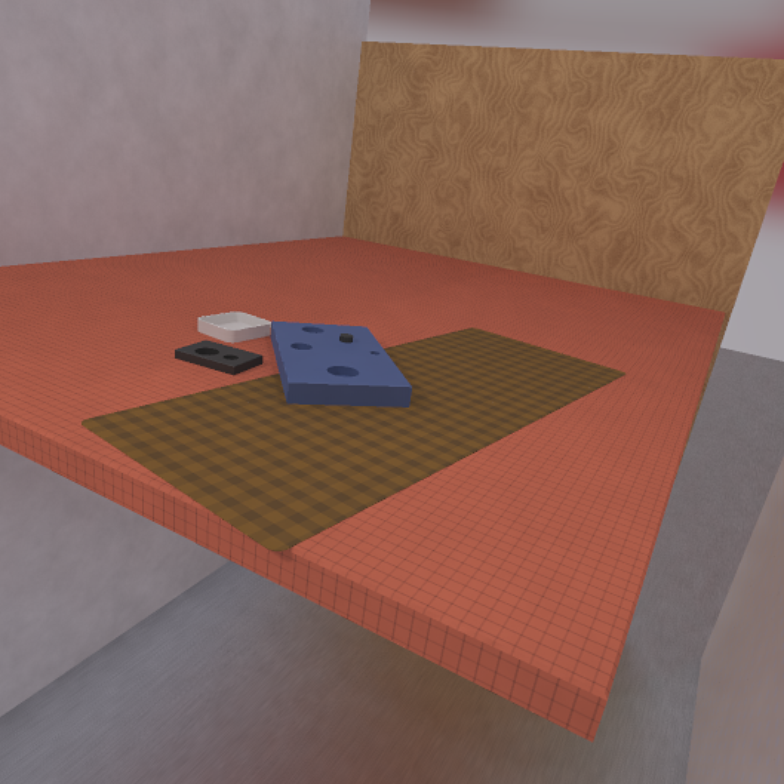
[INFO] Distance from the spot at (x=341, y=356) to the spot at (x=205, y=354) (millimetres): 137 millimetres
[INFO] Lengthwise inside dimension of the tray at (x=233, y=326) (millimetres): 62 millimetres
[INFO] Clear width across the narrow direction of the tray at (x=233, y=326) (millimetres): 56 millimetres
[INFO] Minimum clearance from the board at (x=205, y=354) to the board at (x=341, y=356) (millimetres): 14 millimetres
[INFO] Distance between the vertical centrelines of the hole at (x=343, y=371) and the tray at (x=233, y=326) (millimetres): 200 millimetres
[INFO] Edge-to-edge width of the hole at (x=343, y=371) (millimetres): 30 millimetres
